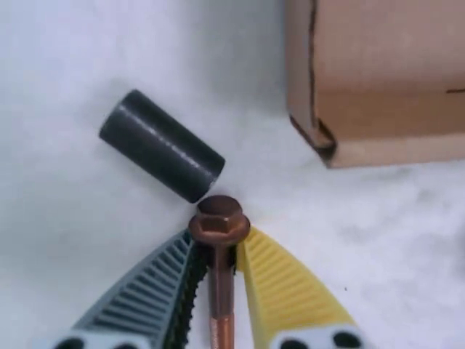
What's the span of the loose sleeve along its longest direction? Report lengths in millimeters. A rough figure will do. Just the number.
37

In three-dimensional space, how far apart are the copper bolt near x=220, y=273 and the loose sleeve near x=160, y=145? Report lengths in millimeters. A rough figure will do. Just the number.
50

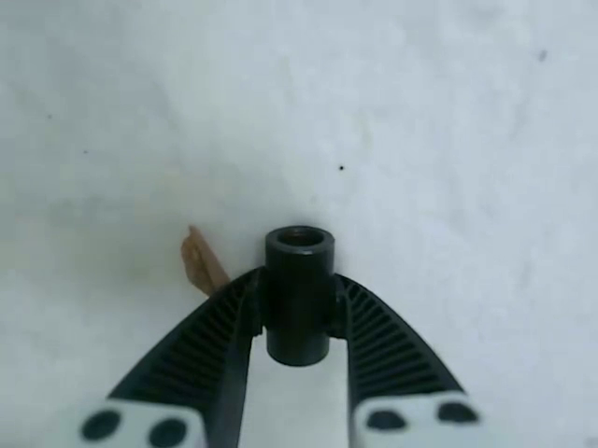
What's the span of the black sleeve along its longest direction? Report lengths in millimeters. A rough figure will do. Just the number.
39

